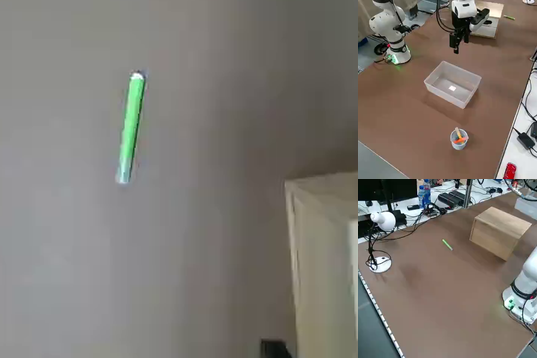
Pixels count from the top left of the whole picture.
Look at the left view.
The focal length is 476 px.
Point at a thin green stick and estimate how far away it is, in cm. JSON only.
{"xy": [129, 129], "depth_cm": 57.5}
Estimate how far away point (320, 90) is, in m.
0.561
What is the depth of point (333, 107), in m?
0.564
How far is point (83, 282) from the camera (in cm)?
61.1
